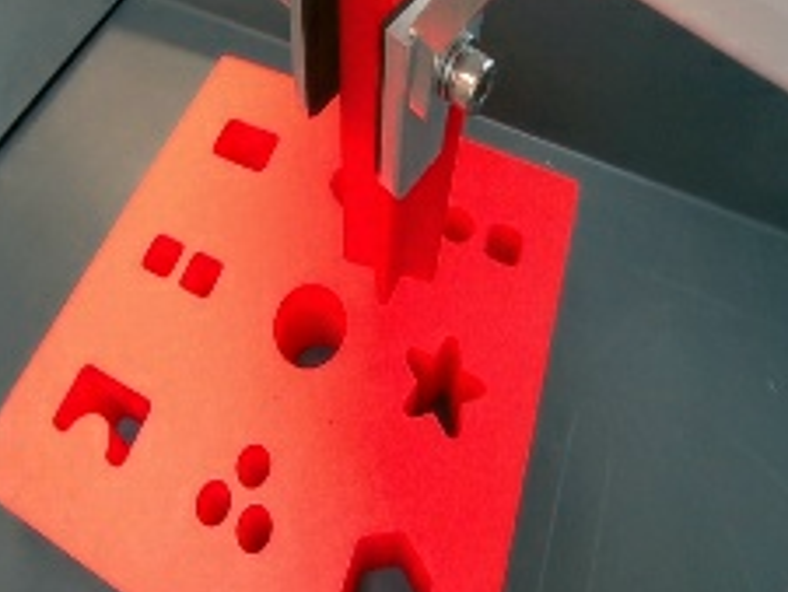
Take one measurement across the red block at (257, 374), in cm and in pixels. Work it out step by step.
Physical span ≈ 23.0 cm
Opposite edges: (64, 305), (522, 470)
Span in pixels = sqrt((522 - 64)^2 + (470 - 305)^2) = 487 px
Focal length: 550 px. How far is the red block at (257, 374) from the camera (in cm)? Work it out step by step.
Distance = focal length * physical span / span in pixels = 550 * 23.0 / 487 = 26.0 cm
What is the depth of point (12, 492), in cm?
24.0
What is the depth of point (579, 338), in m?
0.312
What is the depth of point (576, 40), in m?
0.327
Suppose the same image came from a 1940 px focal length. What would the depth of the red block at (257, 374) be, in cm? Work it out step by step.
Distance = focal length * physical span / span in pixels = 1940 * 23.0 / 487 = 91.6 cm
